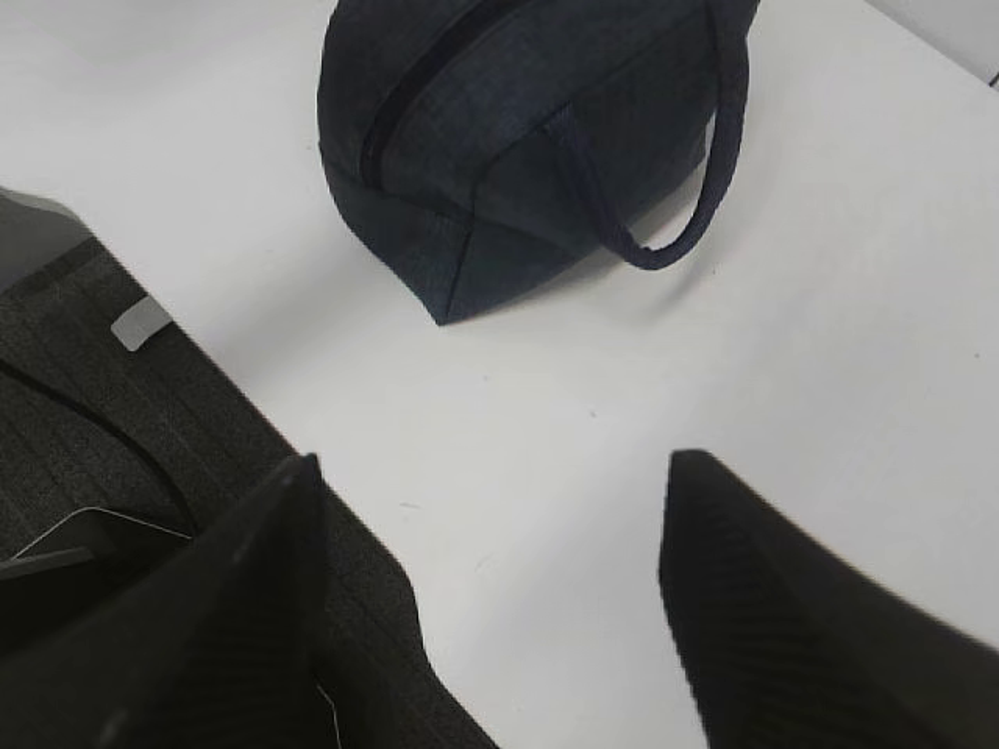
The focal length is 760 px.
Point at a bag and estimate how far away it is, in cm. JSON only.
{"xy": [515, 127], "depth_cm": 33.1}
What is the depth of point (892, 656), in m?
0.069
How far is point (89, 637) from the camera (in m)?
0.072
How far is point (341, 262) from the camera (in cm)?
49.2
